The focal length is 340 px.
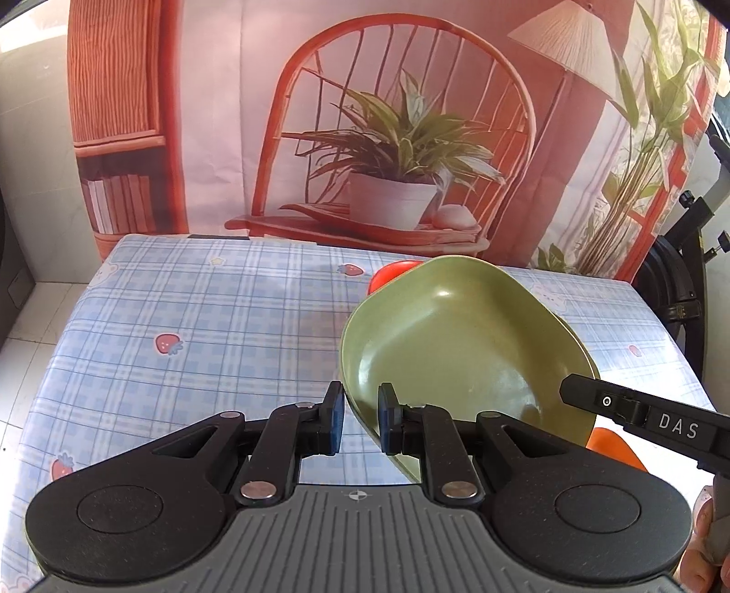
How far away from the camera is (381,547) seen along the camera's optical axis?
0.045 meters

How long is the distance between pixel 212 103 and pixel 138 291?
0.269 m

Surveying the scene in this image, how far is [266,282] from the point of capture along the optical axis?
38.1 cm

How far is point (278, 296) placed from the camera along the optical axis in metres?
0.366

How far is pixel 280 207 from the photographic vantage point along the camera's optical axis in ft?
1.697

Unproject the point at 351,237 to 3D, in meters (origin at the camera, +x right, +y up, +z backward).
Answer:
(-0.012, 0.118, -0.564)

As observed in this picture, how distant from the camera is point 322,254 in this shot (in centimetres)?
44.2

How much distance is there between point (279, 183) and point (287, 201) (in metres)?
0.035

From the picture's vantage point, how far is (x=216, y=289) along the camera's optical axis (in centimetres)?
35.7

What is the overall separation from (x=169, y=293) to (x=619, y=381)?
578 millimetres

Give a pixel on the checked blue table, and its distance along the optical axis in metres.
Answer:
(191, 319), 0.320 metres

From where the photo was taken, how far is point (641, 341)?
430 mm

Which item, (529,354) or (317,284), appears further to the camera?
(317,284)

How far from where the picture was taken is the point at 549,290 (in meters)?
0.478

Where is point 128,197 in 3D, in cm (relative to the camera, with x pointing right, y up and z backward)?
(-37.0, 17.8, -43.8)

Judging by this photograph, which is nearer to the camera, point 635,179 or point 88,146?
point 88,146

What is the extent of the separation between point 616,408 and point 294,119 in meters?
0.476

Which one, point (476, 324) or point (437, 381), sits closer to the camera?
point (437, 381)
